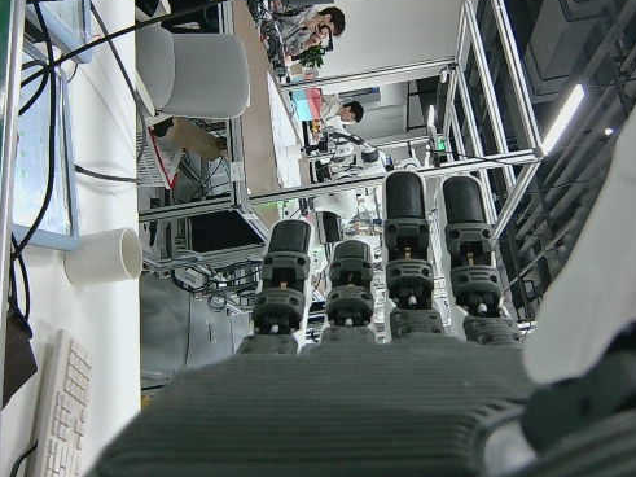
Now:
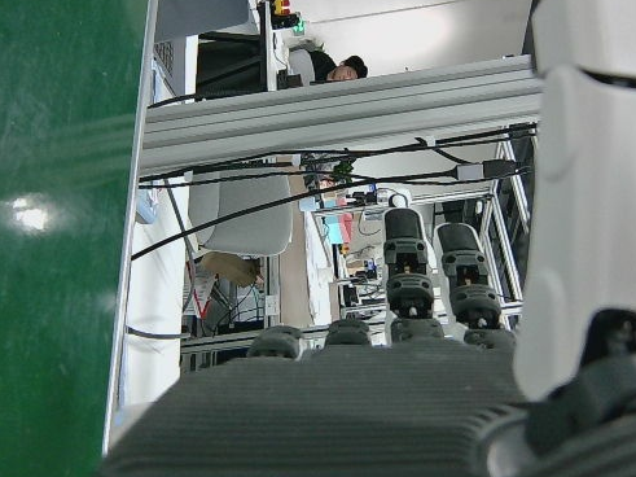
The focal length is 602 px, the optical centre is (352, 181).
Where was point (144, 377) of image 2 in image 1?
[99, 216]
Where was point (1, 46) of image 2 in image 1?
out of view
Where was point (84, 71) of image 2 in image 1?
out of view
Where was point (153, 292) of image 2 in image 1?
[102, 138]
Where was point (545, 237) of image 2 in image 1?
moved
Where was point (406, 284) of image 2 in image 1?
moved
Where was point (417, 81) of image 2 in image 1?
out of view
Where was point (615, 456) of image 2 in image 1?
on the gripper
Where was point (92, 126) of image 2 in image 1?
out of view
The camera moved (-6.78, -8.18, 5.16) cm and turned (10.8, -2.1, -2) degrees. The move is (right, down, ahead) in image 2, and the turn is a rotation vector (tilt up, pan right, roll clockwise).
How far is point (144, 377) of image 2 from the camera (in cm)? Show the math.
In image 1: (99, 216)
Lens distortion: small
With the camera's turn undone = (99, 216) rotated by (-10.8, 2.1, 2) degrees = (115, 322)
Disparity in y = 322 - 377 = -55 px
Pixels from centre = 322 - 181 = 141 px
Depth = (focal length * move down - pixels from centre * move ahead) / disparity = (602 * (-8.18) - 141 * 5.16) / (-55) = (-4924.36 - 727.56) / (-55) = -5651.92 / (-55) = 102.8 cm
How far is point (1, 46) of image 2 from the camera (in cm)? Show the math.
In image 1: out of view, so can't triangulate
Estimated depth ~ 26.3 cm
